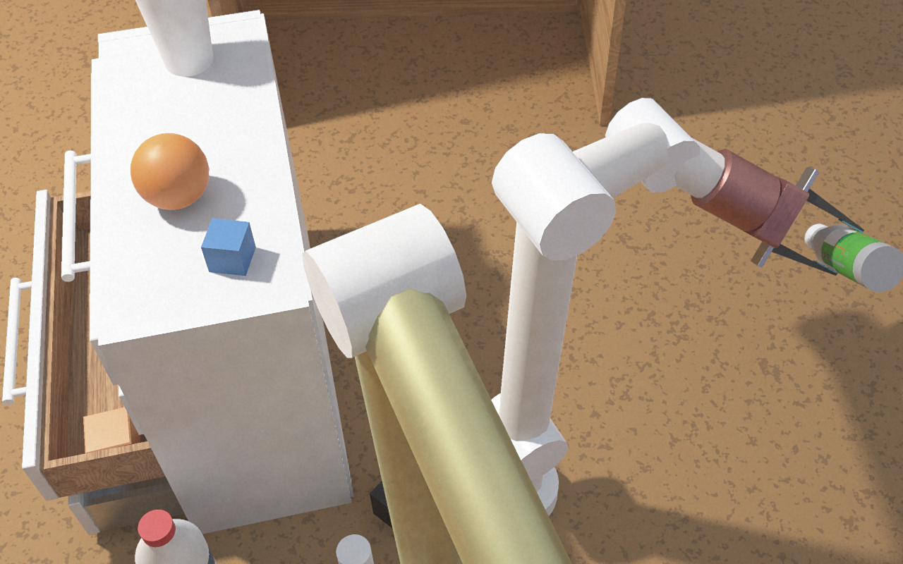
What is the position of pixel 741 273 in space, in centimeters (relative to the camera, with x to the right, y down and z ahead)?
(37.2, -1.1, 128.9)

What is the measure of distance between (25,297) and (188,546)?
1.740 ft

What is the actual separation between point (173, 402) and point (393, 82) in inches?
30.98

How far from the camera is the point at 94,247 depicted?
2.915 feet

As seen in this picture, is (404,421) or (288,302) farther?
(288,302)

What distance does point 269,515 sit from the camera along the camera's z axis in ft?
3.54

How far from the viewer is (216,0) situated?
1.28 m

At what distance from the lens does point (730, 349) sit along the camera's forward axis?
1.22m

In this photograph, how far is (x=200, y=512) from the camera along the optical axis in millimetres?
1045

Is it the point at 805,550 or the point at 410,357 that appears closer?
the point at 410,357

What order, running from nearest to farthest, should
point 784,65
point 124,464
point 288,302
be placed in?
point 288,302
point 124,464
point 784,65

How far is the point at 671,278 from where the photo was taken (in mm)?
1286

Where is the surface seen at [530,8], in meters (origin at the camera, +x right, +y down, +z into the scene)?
(0.128, -0.443, 1.632)

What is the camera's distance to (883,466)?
1.11 meters

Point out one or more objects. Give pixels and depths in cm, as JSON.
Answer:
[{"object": "bottle", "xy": [856, 256], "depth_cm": 101.2}, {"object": "cube", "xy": [228, 247], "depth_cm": 82.3}]

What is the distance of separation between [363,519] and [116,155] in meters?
0.46

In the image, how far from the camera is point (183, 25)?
95.6cm

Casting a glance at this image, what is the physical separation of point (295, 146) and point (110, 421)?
573 mm
